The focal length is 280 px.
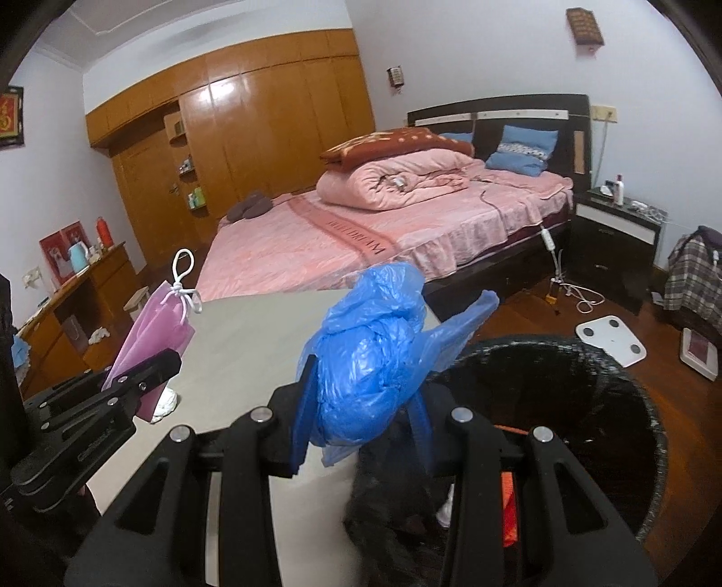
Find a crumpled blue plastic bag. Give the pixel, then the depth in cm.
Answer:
(370, 357), 10.4 cm

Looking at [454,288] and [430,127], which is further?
[430,127]

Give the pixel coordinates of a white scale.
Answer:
(612, 339)

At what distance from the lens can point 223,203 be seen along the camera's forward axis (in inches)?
112.02

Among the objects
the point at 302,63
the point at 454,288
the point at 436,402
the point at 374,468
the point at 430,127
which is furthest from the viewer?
the point at 302,63

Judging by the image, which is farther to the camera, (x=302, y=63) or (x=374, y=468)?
(x=302, y=63)

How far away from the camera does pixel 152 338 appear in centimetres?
13.5

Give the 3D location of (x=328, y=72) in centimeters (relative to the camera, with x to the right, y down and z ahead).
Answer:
(-41.0, -274.9, 257.1)

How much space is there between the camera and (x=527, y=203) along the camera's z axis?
3.486 ft

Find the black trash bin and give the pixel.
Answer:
(632, 407)

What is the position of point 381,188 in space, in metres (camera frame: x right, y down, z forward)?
(0.085, -0.471, 1.142)

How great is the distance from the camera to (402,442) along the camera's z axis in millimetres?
242

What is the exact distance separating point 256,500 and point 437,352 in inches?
3.06

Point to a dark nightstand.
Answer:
[618, 235]

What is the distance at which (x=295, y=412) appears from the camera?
0.08m

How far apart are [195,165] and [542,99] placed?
334.8cm

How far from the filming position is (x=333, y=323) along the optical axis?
12.3 cm

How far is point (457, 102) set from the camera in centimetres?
175.9

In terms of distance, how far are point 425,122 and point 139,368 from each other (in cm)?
279.3

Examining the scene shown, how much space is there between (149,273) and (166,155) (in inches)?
64.98

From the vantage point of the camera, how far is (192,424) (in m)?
0.32
